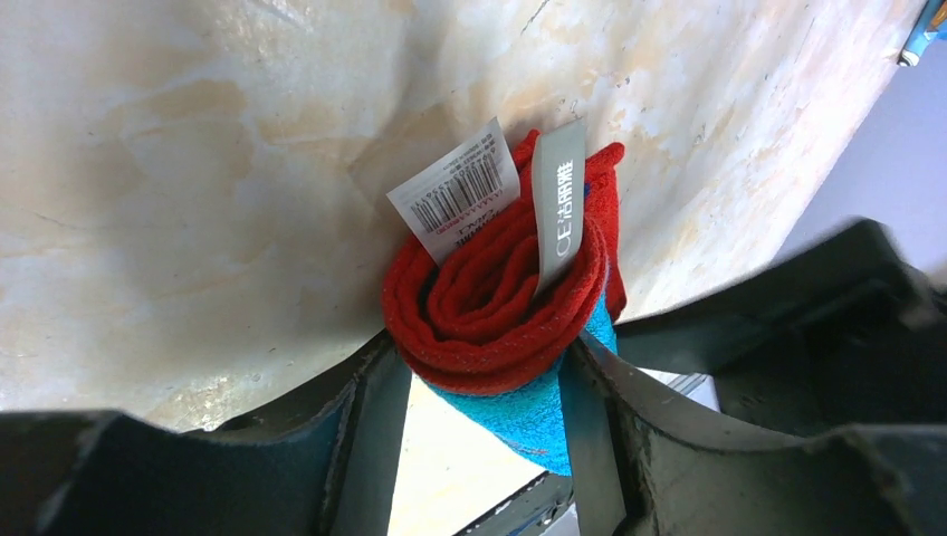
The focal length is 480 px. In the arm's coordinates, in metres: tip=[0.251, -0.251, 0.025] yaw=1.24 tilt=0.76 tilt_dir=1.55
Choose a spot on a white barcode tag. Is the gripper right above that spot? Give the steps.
White barcode tag: at (451, 198)
Going straight down, the gripper lands at: (481, 330)
Gap right in the picture ≈ -0.003 m
Gap up in the picture ≈ 0.045 m
Picture right, in the arm's axes = (cos(yaw), sin(yaw)) = (cos(1.24), sin(1.24)) = (0.325, 0.946)
Picture up, in the arm's axes = (-sin(yaw), cos(yaw)) = (-0.946, 0.325)
Move = gap right · picture right + gap up · picture up = -0.003 · (0.325, 0.946) + 0.045 · (-0.946, 0.325) = (-0.044, 0.012) m
Target = tip + move = (0.251, -0.251) + (-0.044, 0.012) = (0.207, -0.239) m
Distance to move = √((-0.044)² + 0.012²) = 0.046 m
Lined up (within 0.02 m)? 0.046 ≥ 0.02, so no
